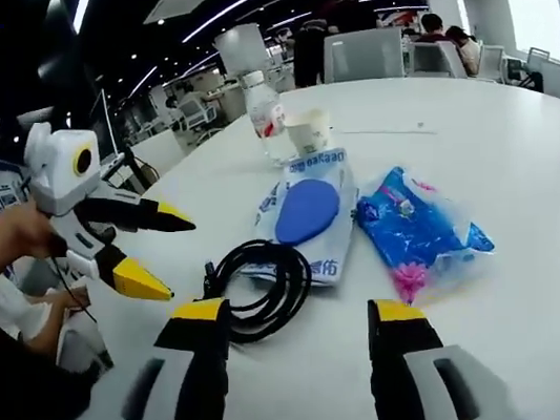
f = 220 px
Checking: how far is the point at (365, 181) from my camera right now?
295 millimetres
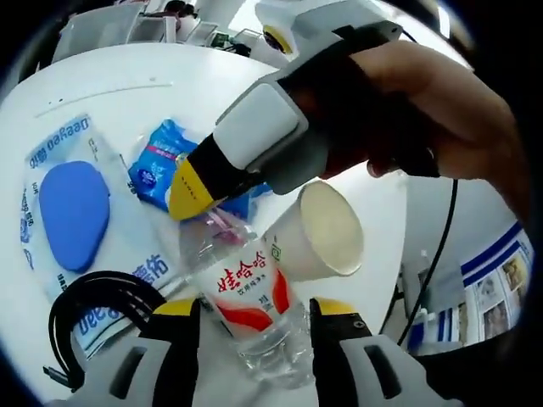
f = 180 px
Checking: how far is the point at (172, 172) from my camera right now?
148 millimetres
